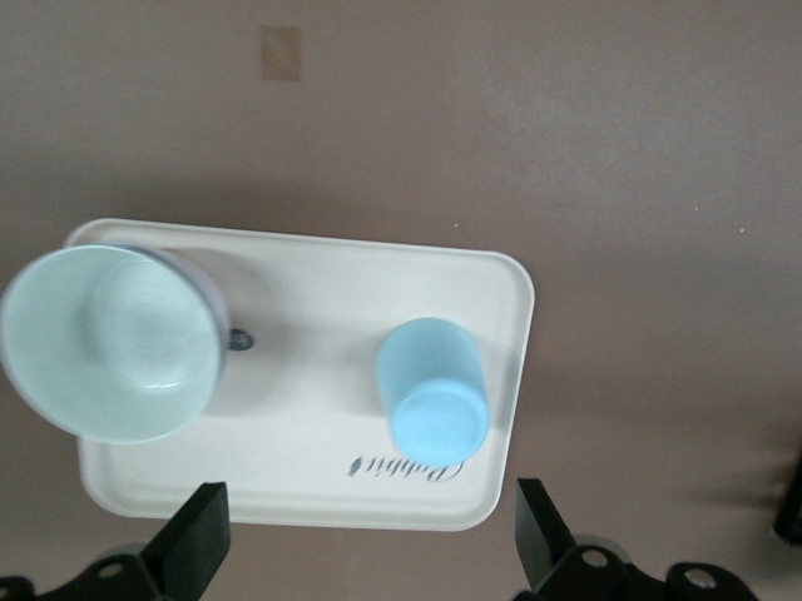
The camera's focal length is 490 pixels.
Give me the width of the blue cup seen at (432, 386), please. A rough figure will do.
approximately 6 cm
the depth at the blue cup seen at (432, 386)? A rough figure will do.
approximately 26 cm
